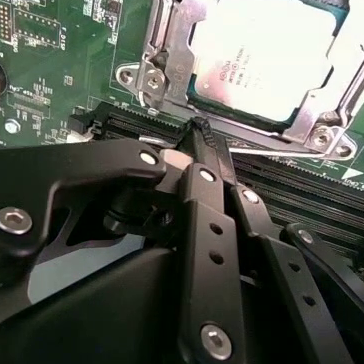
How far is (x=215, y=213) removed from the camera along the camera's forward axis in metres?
0.102

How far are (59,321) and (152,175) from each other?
2.16 inches

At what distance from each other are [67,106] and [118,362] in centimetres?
14.1

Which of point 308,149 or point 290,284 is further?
point 308,149

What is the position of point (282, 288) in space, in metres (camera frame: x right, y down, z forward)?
(0.022, 0.023, 0.088)

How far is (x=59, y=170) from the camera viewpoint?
0.091m

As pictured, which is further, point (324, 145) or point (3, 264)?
point (324, 145)

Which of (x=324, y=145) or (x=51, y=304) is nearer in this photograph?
(x=51, y=304)

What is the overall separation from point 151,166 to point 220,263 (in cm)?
4.0

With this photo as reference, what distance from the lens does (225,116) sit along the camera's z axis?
0.531 feet

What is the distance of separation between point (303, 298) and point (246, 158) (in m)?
0.096

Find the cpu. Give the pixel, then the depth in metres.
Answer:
[265,42], 0.137 metres

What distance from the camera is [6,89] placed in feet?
0.601

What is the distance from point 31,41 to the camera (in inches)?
6.48

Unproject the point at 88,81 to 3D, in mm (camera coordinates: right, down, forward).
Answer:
(-41, -44, 171)

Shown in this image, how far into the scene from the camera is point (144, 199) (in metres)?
0.112

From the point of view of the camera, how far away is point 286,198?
0.611 ft

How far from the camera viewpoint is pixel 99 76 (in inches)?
6.62
